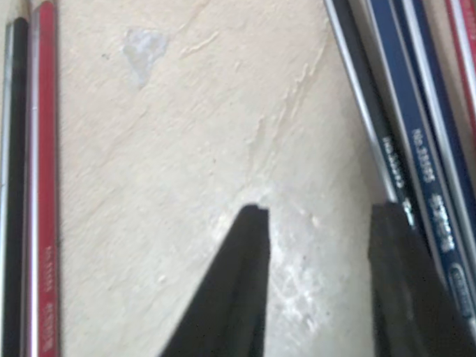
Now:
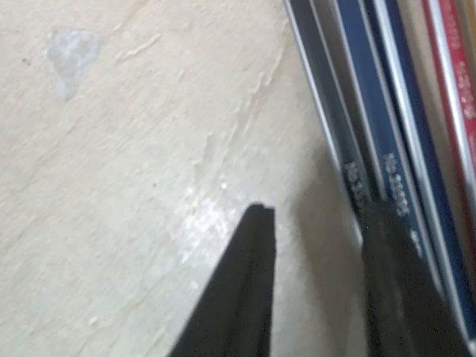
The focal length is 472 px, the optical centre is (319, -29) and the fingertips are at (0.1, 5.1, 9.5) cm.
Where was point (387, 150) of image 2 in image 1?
[415, 127]
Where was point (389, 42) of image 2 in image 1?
[415, 36]
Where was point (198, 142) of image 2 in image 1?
[251, 124]
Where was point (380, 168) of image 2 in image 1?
[409, 142]
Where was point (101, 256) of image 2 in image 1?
[169, 222]
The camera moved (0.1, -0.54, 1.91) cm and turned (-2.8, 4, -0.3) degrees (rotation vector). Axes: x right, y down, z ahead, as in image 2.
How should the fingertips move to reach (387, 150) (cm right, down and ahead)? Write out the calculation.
Same point in image 1: (415, 127)
Lens distortion: small
With the camera's turn undone = (415, 127) rotated by (2.8, -4, 0.3) degrees = (379, 101)
Parallax in y = 101 - 150 = -49 px
Pixels from centre = 101 - (-29) = 130 px
Depth = (focal length * move down - pixels from centre * move ahead) / parallax = (472 * (-0.54) - 130 * 1.91) / (-49) = (-254.88 - 248.3) / (-49) = -503.18 / (-49) = 10.3 cm
Right of the camera ~ 1.5 cm
Down from the camera ~ 3.7 cm
From the fingertips = (right, down, depth) - fingertips = (1.5, 3.7, 10.3) - (0.1, 5.1, 9.5) = (1.4, -1.4, 0.8) cm
Is that point where the fingertips would close? maybe
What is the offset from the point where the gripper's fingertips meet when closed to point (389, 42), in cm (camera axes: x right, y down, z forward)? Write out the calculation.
Same point in image 1: (415, 36)
Lens distortion: small
With the camera's turn undone = (415, 36) rotated by (2.8, -4, 0.3) degrees = (380, 12)
Parallax in y = 12 - 42 = -30 px
Pixels from centre = 12 - (-29) = 41 px
Depth = (focal length * move down - pixels from centre * move ahead) / parallax = (472 * (-0.54) - 41 * 1.91) / (-30) = (-254.88 - 78.31) / (-30) = -333.19 / (-30) = 11.1 cm
Right of the camera = (x - centre x) * depth / focal length = (389 - 319) * 11.1 / 472 = 1.6 cm
Down from the camera = (y - centre y) * depth / focal length = (42 - (-29)) * 11.1 / 472 = 1.7 cm
From the fingertips = (right, down, depth) - fingertips = (1.6, 1.7, 11.1) - (0.1, 5.1, 9.5) = (1.5, -3.4, 1.6) cm
Is that point where the fingertips would close? no
